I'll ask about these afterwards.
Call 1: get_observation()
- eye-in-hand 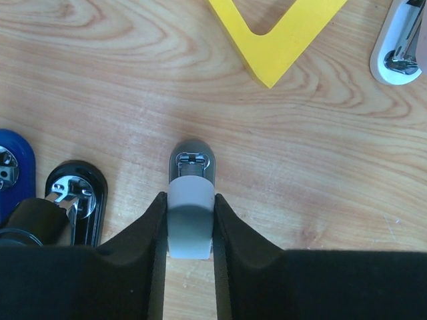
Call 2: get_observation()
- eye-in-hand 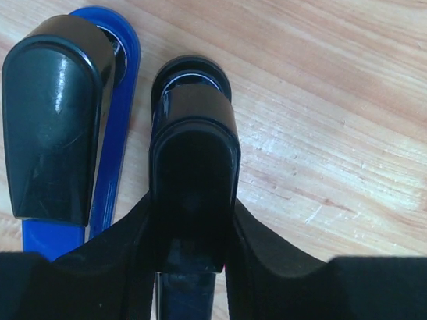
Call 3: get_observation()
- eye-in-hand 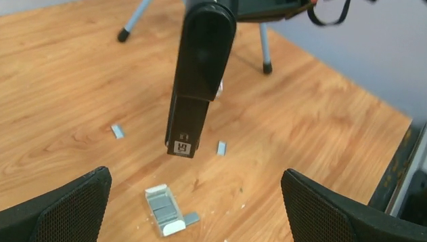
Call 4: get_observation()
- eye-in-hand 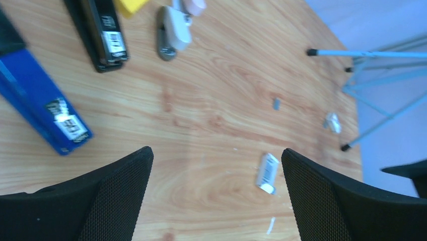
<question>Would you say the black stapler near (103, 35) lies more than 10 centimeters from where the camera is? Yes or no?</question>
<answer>yes</answer>
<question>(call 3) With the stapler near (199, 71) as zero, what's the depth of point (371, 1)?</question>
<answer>Point (371, 1) is more remote from the camera than the stapler near (199, 71) by 17.2 centimeters.</answer>
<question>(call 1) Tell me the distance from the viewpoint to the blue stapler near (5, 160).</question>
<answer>Relative to the camera, the blue stapler near (5, 160) sits at a depth of 15.9 centimeters.</answer>
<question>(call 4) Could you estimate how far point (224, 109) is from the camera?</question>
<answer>The z-distance from the camera to point (224, 109) is 35.1 centimeters.</answer>
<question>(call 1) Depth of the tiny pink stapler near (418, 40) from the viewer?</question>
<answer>The z-distance from the camera to the tiny pink stapler near (418, 40) is 14.0 centimeters.</answer>
